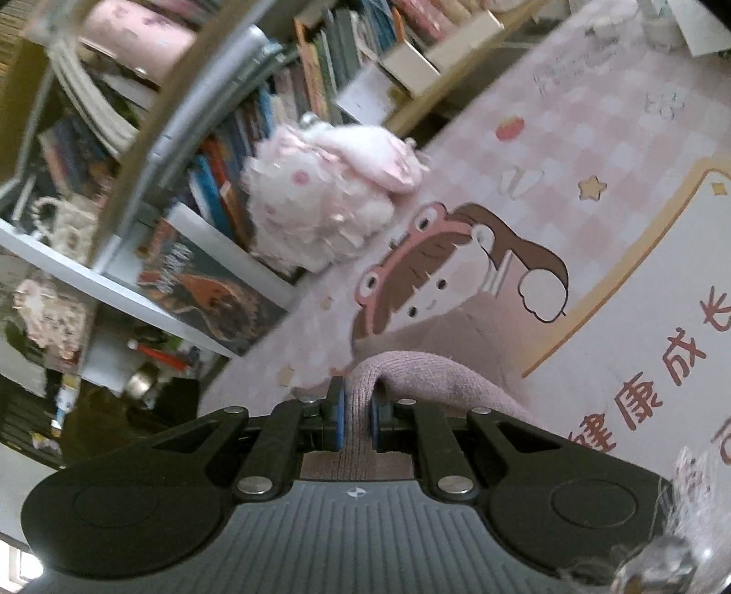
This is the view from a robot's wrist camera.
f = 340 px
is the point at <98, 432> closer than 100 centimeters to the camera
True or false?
true

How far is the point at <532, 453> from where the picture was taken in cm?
6.0

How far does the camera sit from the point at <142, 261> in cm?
61.1

